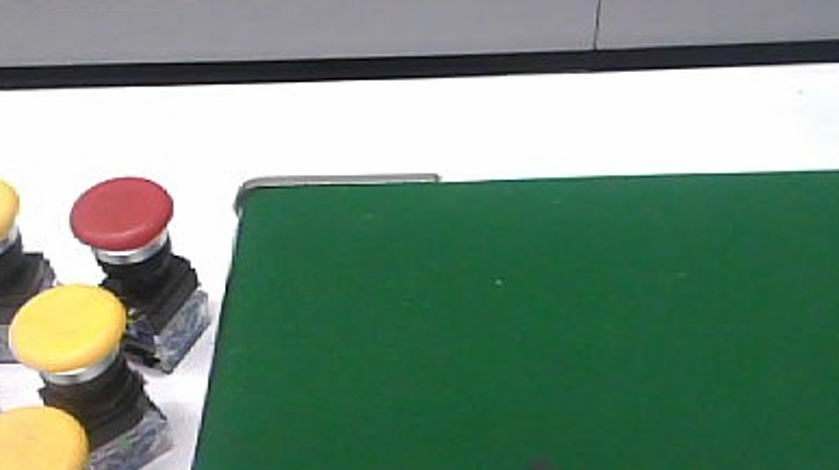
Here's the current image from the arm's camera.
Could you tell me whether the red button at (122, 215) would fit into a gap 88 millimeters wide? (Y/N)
Y
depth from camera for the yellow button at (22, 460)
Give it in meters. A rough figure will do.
0.32
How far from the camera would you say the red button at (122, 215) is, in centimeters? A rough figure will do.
40
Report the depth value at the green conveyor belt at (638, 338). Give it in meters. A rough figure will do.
0.35
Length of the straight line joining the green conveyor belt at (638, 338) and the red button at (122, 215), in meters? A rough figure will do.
0.19
